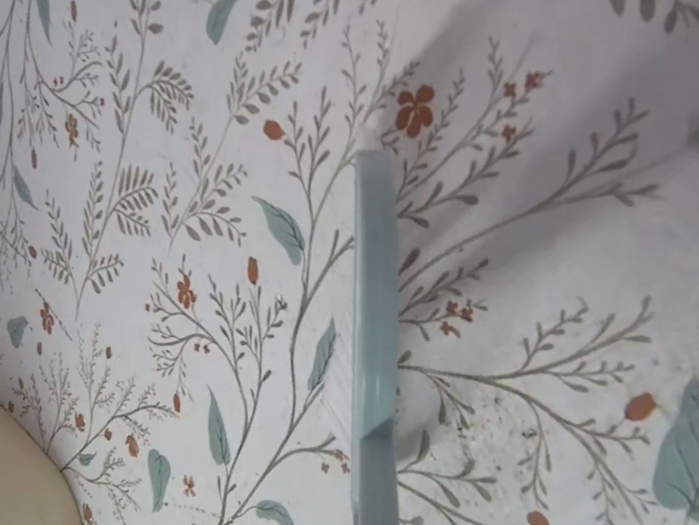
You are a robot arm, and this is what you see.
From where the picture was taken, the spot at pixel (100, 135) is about 322 millimetres away.
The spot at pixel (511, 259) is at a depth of 176 millimetres.
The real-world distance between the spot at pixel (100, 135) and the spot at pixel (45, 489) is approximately 194 millimetres.
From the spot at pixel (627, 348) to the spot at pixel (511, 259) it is 39 millimetres.
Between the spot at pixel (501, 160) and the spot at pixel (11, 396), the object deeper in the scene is the spot at pixel (11, 396).
